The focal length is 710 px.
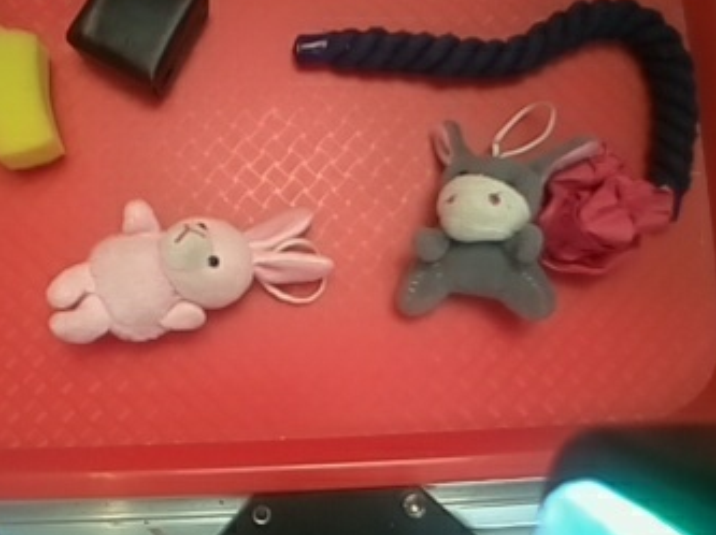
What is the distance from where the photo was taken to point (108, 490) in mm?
263

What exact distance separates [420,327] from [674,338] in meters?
0.109

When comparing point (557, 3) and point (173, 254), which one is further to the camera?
point (557, 3)

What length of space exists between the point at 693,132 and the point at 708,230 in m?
0.044

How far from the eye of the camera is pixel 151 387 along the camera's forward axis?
28.1 centimetres

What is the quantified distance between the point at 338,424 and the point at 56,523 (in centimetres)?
12.3

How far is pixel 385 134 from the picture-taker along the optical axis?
0.994 feet

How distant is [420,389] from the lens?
0.293m

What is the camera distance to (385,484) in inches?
10.84

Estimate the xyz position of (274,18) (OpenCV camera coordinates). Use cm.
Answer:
(-3.5, -10.7, 30.4)

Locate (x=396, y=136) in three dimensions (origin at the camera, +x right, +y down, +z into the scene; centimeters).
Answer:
(1.7, -5.5, 30.4)

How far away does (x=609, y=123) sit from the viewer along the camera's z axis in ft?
1.032

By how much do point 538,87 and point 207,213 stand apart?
0.152 metres

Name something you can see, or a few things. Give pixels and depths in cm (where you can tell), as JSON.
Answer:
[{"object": "blue rope", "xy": [562, 44]}, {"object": "yellow sponge", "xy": [3, 97], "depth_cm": 26.3}, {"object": "pink plush", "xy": [162, 276], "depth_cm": 25.8}, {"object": "black box", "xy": [136, 18], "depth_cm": 27.7}, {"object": "red tray", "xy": [282, 443], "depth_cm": 28.2}]

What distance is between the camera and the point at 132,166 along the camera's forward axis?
29.0 centimetres

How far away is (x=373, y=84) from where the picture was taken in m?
0.305
